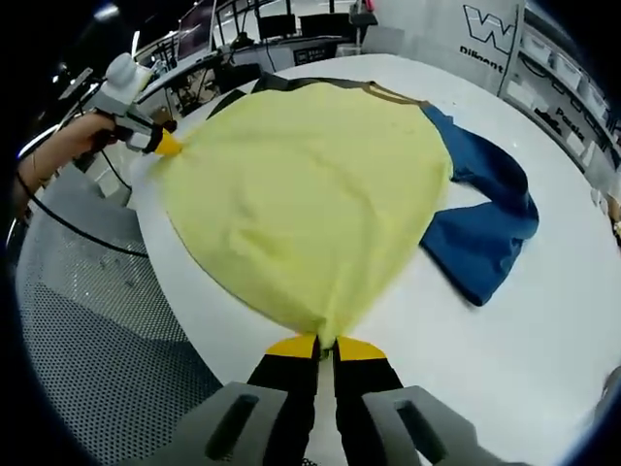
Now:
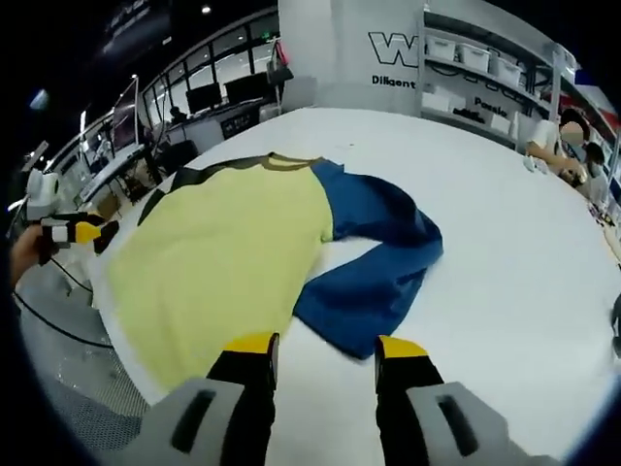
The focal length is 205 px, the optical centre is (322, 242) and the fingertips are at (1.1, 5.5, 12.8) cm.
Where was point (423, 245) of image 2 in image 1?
[524, 218]
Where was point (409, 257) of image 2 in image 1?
[515, 224]
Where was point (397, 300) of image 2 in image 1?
[506, 258]
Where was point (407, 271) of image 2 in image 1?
[515, 235]
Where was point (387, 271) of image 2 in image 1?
[502, 228]
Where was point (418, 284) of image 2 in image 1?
[518, 253]
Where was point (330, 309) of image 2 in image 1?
[454, 246]
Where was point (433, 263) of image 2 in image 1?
[528, 239]
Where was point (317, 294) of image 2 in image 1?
[444, 228]
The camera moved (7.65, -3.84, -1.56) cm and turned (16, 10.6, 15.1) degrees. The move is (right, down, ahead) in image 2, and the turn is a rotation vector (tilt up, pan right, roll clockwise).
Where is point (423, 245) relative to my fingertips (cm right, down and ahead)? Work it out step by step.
Match in image 1: (524, 218)
Lens distortion: too large to triangulate
Depth ≈ 20.2 cm
Right of the camera ≈ 10.9 cm
Down from the camera ≈ 0.3 cm
From the fingertips = (right, down, depth) − fingertips = (10.9, 0.3, 20.2) − (1.1, 5.5, 12.8) = (9.8, -5.2, 7.4) cm
Between the fingers? no
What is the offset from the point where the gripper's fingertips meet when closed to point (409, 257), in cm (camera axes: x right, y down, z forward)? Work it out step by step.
Match in image 1: (515, 224)
Lens distortion: too large to triangulate
Depth ≈ 19.3 cm
Right of the camera ≈ 8.9 cm
Down from the camera ≈ 1.5 cm
From the fingertips = (right, down, depth) − fingertips = (8.9, 1.5, 19.3) − (1.1, 5.5, 12.8) = (7.8, -4.0, 6.5) cm
Between the fingers? no
